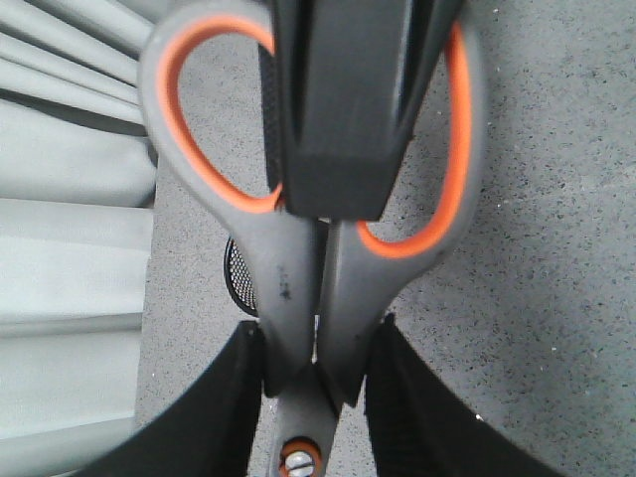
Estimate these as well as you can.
The hand-frame displacement from the fingertips to the scissors at [323, 295] is 0.1 cm to the right, 2.1 cm up and 0.8 cm back.
